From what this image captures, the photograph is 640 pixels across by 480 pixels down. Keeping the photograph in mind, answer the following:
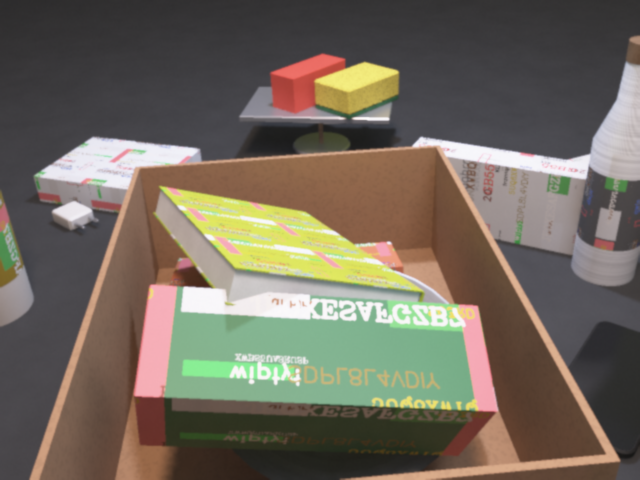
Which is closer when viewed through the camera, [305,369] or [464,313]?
[305,369]

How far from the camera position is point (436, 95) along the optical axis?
115.6 cm

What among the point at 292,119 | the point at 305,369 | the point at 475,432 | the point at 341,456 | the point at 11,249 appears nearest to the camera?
the point at 305,369

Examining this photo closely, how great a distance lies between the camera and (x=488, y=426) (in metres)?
0.531

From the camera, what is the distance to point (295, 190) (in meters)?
0.702

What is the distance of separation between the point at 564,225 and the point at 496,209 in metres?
0.071

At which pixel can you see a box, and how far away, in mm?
[311, 373], 395 mm

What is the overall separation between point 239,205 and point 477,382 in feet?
0.879

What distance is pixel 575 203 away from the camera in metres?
0.702

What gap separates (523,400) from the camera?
1.584 feet

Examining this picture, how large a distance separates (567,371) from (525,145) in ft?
2.020

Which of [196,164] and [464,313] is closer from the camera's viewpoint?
[464,313]

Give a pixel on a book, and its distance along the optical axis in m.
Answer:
(273,251), 0.468 m

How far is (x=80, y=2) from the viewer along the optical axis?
1873 millimetres

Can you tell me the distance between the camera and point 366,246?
0.634 meters

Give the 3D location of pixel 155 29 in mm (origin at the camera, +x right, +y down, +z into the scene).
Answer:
(-376, -481, 1598)

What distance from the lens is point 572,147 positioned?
961 millimetres

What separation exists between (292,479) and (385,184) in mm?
339

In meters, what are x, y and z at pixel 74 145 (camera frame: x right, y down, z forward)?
(-0.364, -0.140, 1.038)
